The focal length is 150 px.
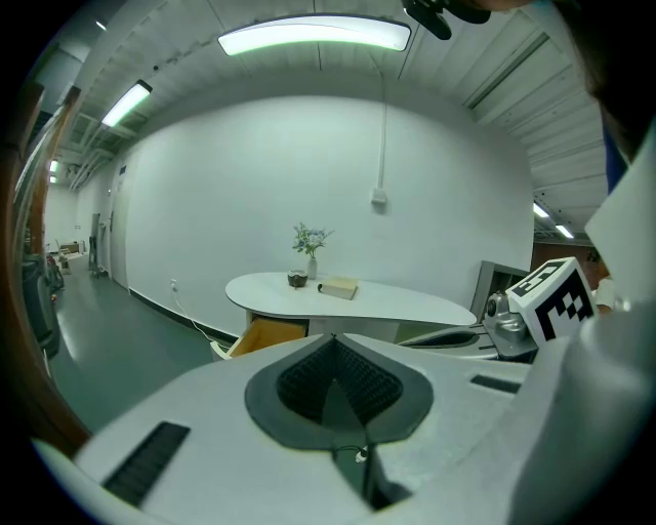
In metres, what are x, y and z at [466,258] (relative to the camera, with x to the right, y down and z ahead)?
(1.087, -0.010, 1.004)

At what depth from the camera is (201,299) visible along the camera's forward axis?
1.12 metres

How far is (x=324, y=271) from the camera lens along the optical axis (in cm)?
105.4

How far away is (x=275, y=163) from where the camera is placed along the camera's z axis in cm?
99.1

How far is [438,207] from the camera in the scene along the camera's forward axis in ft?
3.21

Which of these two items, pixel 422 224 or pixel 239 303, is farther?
pixel 422 224

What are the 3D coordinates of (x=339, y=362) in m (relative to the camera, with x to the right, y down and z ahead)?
(0.006, 0.069, 0.093)

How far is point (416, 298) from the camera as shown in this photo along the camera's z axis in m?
0.77

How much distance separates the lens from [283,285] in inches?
28.62

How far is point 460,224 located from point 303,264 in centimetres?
123.5

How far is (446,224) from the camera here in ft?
3.24

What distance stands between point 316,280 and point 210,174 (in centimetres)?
125.3

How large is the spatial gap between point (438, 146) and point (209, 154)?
1.93 meters

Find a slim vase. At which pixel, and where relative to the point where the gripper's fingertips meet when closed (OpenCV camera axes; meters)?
(312, 269), offset (-0.118, 0.000, 0.798)

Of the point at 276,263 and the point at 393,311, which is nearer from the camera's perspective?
the point at 393,311

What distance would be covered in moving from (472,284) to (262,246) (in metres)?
1.69

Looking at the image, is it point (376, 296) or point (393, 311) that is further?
point (376, 296)

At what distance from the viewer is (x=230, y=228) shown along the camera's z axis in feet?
3.44
